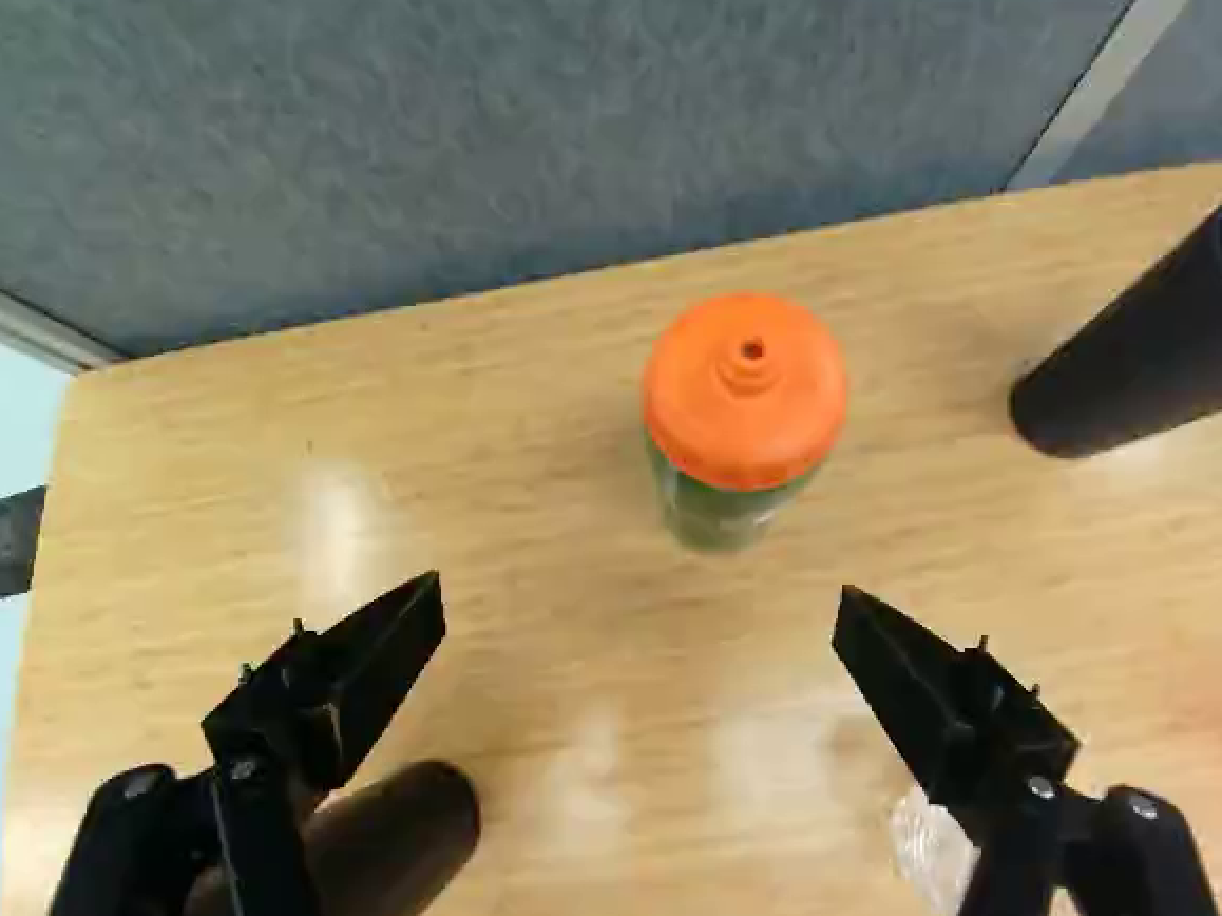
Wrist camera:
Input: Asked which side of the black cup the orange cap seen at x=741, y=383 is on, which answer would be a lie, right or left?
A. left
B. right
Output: B.
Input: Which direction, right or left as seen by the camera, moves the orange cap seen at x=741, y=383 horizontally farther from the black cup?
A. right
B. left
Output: B.
